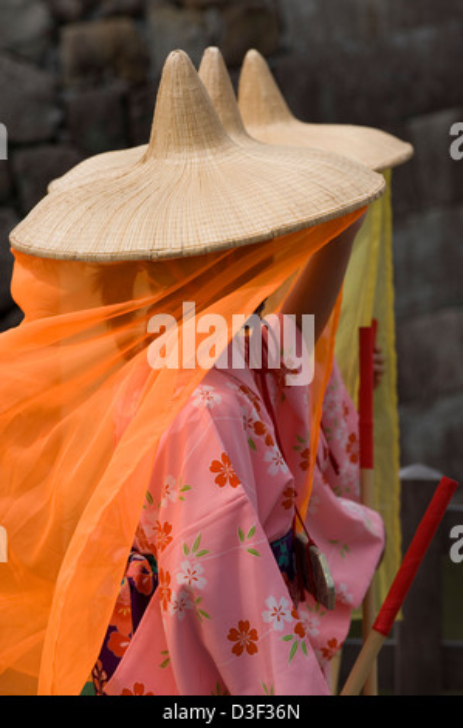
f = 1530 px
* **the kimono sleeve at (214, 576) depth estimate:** 216 cm
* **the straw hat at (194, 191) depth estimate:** 226 cm
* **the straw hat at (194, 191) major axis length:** 55 cm
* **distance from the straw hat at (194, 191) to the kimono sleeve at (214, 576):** 57 cm
